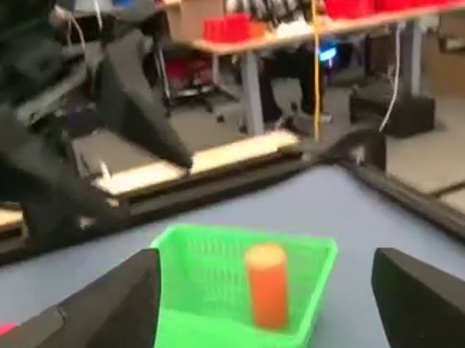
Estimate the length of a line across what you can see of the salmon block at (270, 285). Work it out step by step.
True size ≈ 2.9 cm
Edge pixels: (249, 285), (287, 285)
Apparent size = 287 − 249 = 38 px
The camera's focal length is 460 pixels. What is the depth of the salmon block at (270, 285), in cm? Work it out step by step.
Distance = focal length × true size ÷ apparent size = 460 × 2.9 ÷ 38 = 35.1 cm
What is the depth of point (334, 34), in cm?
241.9
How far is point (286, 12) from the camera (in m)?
2.697
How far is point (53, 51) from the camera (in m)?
0.243
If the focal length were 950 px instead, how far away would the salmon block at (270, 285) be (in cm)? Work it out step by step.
Distance = focal length × true size ÷ apparent size = 950 × 2.9 ÷ 38 = 72.5 cm
